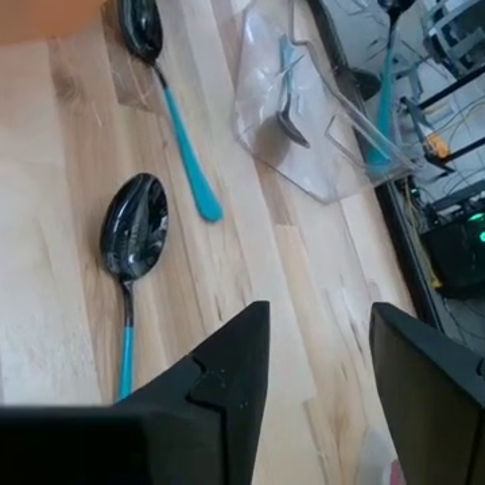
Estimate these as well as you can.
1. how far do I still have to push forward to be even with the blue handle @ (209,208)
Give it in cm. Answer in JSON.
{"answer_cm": 23.0}
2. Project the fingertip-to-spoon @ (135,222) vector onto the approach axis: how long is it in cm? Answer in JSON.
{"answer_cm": 14.8}
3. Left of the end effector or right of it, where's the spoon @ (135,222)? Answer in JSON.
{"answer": "left"}
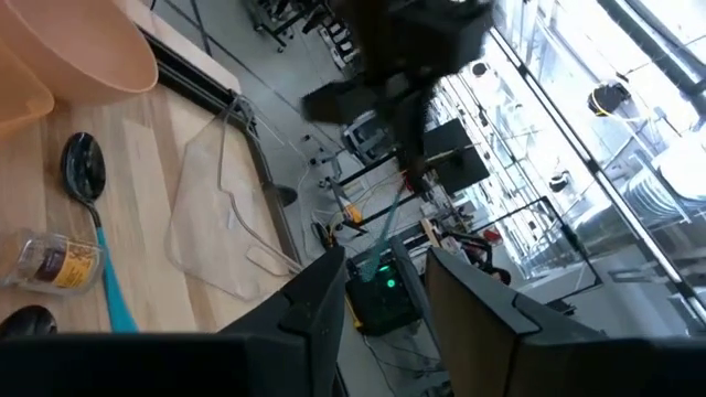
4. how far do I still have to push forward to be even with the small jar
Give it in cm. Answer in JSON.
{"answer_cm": 12.1}
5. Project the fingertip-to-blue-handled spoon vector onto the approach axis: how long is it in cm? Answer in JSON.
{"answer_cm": 22.3}
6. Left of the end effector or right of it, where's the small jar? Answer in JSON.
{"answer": "left"}
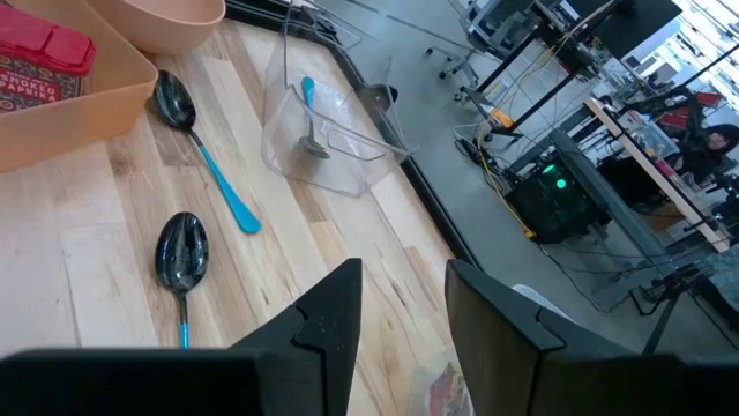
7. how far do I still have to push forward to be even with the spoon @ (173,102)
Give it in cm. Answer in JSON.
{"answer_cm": 31.5}
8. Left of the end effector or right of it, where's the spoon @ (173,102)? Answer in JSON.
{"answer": "left"}
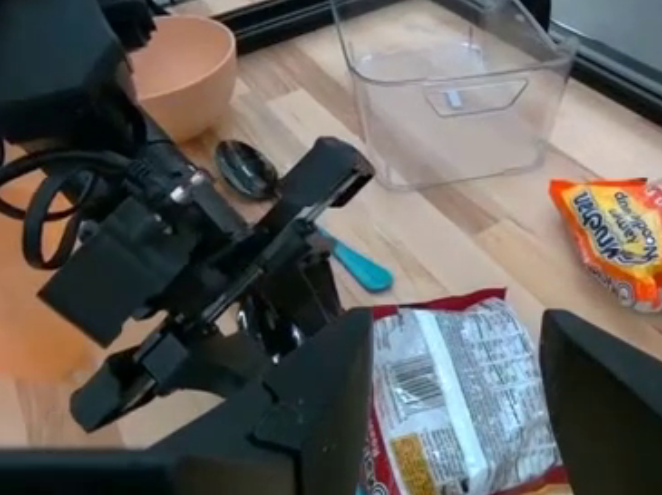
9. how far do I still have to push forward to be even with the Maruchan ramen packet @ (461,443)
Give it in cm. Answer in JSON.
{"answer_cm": 14.0}
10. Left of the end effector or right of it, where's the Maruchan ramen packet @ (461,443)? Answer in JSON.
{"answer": "right"}
